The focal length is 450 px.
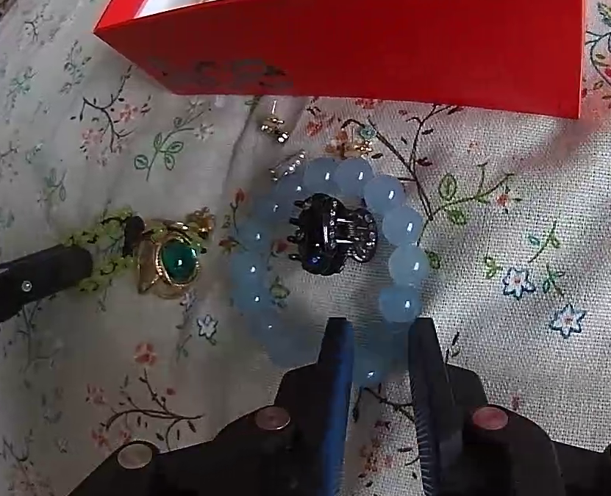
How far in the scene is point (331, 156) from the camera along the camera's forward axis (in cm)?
14.8

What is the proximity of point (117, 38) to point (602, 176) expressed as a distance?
181 millimetres

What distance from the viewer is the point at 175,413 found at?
15.7cm

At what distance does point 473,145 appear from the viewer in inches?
4.98

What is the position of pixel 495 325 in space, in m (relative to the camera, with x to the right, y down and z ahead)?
(0.050, 0.021, 0.113)

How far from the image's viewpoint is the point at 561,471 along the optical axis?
0.064 m

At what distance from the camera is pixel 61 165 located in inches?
8.97

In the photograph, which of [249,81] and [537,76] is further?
[249,81]

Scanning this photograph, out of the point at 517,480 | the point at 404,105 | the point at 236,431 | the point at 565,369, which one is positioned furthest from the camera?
the point at 404,105

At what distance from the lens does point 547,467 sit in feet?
0.198

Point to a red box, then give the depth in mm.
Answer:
(381, 31), 107 mm

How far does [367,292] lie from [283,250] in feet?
0.113

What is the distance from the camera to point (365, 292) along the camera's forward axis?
12.9 cm

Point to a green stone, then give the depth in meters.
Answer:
(175,263), 0.166 meters

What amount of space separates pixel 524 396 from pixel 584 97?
0.301 ft

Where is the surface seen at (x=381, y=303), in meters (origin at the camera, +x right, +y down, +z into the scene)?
(0.021, 0.016, 0.126)

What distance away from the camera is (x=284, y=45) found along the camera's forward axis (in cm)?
13.1

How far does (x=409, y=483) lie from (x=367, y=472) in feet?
0.040

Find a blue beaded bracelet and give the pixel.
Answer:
(403, 230)

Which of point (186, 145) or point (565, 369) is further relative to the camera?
point (186, 145)
